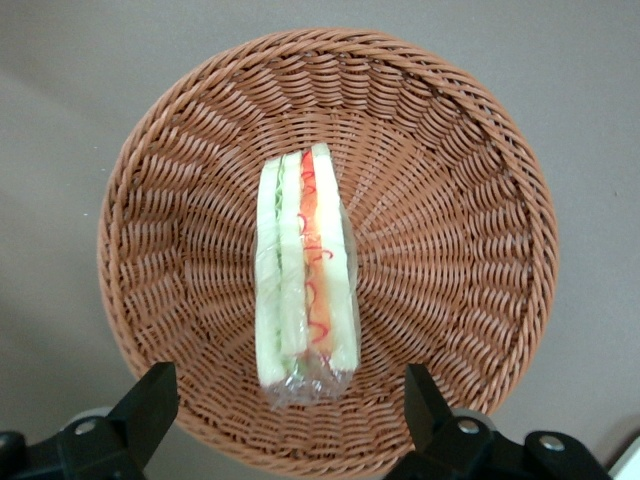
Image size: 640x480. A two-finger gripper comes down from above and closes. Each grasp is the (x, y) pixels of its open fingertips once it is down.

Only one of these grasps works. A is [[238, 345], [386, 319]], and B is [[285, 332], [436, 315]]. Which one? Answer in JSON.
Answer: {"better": "A", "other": "finger_hits_object"}

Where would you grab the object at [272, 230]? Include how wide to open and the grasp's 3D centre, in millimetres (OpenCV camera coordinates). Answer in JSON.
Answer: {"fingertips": [[238, 294], [372, 276]], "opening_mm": 71, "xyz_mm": [-10, 21, 204]}

